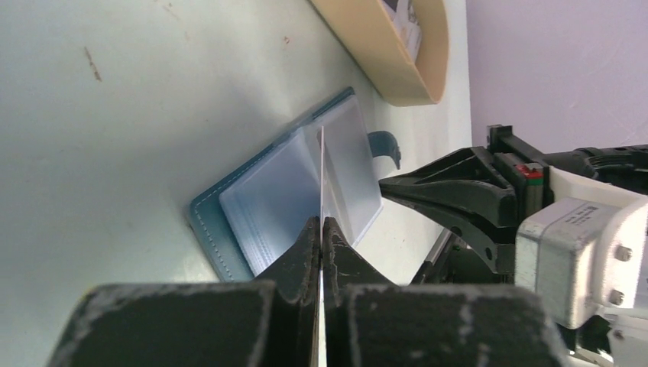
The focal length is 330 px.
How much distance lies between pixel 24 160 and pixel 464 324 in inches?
4.70

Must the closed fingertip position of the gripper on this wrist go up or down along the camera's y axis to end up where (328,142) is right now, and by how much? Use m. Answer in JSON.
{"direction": "up", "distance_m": 0.044}

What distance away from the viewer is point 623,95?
1.807 ft

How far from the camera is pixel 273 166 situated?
176mm

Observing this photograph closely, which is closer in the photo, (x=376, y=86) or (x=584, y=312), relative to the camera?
(x=584, y=312)

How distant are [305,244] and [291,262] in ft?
0.053

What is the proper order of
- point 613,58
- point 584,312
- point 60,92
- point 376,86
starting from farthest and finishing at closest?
point 613,58
point 376,86
point 584,312
point 60,92

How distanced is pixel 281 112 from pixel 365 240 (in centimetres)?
13.6

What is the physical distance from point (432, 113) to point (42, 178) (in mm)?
400

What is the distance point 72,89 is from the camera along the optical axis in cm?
10.3

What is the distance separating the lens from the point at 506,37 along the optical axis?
1.989 ft

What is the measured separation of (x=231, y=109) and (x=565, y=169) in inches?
7.49

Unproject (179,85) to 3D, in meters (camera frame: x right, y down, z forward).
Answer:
(-0.059, -0.040, 0.132)

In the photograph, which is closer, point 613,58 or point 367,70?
point 367,70

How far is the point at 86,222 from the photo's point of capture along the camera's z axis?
0.107 m

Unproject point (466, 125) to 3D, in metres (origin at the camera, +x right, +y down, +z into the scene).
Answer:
(0.253, -0.106, 0.589)

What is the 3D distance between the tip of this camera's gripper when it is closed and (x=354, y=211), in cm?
8.9

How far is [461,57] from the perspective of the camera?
1.814 feet

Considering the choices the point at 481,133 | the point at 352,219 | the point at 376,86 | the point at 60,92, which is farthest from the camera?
the point at 481,133

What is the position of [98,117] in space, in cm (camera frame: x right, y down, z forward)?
(-7.6, -2.2, 10.9)

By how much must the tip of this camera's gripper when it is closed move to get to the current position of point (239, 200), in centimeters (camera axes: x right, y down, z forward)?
(-4.0, -1.0, 0.8)

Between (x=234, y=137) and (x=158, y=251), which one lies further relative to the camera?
(x=234, y=137)

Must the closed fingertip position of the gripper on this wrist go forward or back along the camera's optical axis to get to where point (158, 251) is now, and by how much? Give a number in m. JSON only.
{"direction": "back", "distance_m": 0.022}

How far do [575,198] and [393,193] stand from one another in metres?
0.129

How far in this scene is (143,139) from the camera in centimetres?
12.1

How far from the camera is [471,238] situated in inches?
8.29

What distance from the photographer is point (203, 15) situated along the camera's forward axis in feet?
0.461
